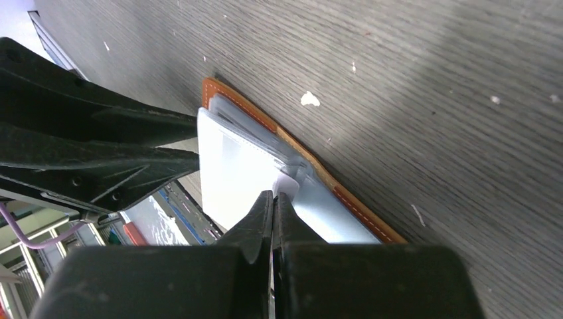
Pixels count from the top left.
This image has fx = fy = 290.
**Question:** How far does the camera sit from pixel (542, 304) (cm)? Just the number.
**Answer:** 9.1

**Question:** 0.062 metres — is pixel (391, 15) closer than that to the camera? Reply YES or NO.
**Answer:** NO

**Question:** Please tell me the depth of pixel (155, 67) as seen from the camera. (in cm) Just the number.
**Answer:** 23.3

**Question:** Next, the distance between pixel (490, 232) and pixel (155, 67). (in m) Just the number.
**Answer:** 0.242

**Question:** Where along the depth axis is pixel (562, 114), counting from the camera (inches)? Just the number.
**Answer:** 2.7

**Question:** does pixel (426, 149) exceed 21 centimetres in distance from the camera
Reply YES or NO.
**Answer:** NO

